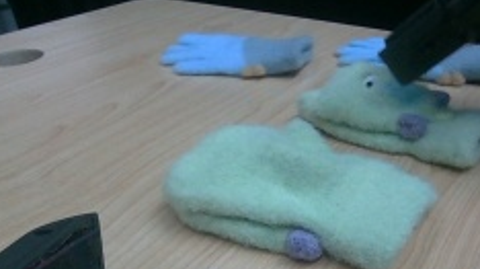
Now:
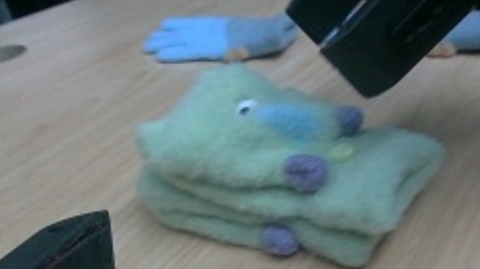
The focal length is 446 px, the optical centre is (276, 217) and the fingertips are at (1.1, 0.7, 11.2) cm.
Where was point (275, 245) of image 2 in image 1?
[302, 250]
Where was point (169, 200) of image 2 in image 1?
[196, 201]
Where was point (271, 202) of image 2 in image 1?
[299, 207]
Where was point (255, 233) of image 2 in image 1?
[281, 237]
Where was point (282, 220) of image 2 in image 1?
[308, 225]
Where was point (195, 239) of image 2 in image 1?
[219, 241]
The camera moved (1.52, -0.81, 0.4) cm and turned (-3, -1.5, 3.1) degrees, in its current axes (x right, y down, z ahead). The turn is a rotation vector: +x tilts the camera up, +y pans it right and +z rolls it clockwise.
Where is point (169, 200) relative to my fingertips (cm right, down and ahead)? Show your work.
In image 1: (196, 201)
Lens distortion: small
Corrected for the turn = (196, 201) rotated by (3, 1.5, -3.1) degrees = (206, 182)
Disparity in x = 206 - 169 = 37 px
Pixels from centre = 206 - 276 = -70 px
Depth = (focal length × move right - pixels from centre × move ahead) / disparity = (446 × 1.52 - (-70) × 0.4) / 37 = (677.92 - (-28)) / 37 = 705.92 / 37 = 19.1 cm
Right of the camera = (x - centre x) × depth / focal length = (169 - 276) × 19.1 / 446 = -4.6 cm
Down from the camera = (y - centre y) × depth / focal length = (200 - 217) × 19.1 / 446 = -0.7 cm
Offset = (right, down, depth) - fingertips = (-4.6, -0.7, 19.1) - (1.1, 0.7, 11.2) = (-5.7, -1.4, 7.9) cm
Between the fingers? no
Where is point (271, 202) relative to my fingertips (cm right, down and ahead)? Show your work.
In image 1: (299, 207)
Lens distortion: small
Corrected for the turn = (299, 207) rotated by (3, 1.5, -3.1) degrees = (310, 182)
Disparity in x = 310 - 271 = 39 px
Pixels from centre = 310 - 276 = 34 px
Depth = (focal length × move right - pixels from centre × move ahead) / disparity = (446 × 1.52 - 34 × 0.4) / 39 = (677.92 - 13.6) / 39 = 664.32 / 39 = 17.0 cm
Right of the camera = (x - centre x) × depth / focal length = (271 - 276) × 17.0 / 446 = -0.2 cm
Down from the camera = (y - centre y) × depth / focal length = (202 - 217) × 17.0 / 446 = -0.6 cm
Offset = (right, down, depth) - fingertips = (-0.2, -0.6, 17.0) - (1.1, 0.7, 11.2) = (-1.3, -1.3, 5.8) cm
Between the fingers? no
